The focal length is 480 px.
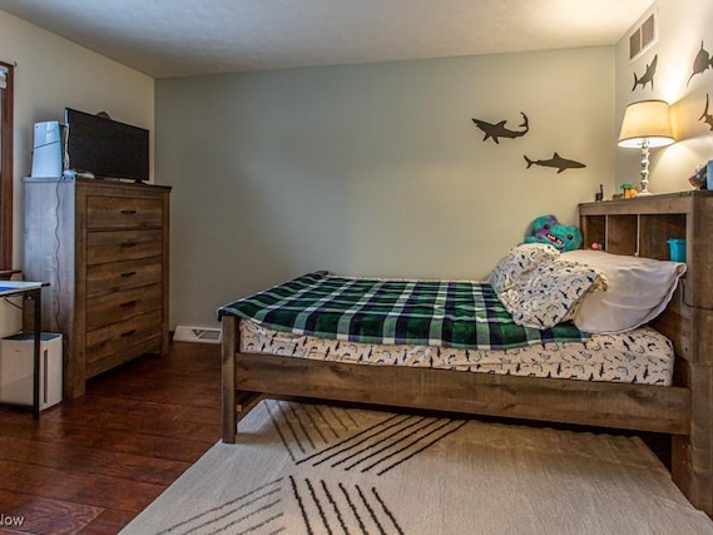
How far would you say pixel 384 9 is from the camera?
2922mm

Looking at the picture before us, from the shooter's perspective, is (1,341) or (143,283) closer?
(1,341)

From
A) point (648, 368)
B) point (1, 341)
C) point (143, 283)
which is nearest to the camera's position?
point (648, 368)

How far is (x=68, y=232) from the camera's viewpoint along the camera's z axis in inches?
118

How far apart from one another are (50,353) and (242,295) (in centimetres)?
163

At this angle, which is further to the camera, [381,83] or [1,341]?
[381,83]

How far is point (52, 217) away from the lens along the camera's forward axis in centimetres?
303

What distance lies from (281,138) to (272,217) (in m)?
0.68

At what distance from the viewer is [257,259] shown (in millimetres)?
4218

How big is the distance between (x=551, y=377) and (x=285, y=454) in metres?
1.26

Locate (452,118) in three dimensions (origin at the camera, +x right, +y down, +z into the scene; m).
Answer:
(0.76, -1.17, 3.79)

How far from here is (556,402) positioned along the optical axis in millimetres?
2085

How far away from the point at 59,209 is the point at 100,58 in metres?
1.48

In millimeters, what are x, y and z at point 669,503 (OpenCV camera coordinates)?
(1213, 912, 1866)

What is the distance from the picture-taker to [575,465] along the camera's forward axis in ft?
7.08

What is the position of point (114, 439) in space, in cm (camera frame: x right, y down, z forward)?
(-122, 87, 242)

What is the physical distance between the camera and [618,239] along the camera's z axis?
301 centimetres

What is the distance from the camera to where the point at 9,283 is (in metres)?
2.68

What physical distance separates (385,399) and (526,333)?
713mm

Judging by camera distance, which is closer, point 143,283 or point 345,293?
point 345,293

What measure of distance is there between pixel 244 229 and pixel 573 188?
8.84 ft

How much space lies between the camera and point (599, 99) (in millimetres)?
3575

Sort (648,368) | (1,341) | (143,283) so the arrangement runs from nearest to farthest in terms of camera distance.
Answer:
(648,368), (1,341), (143,283)
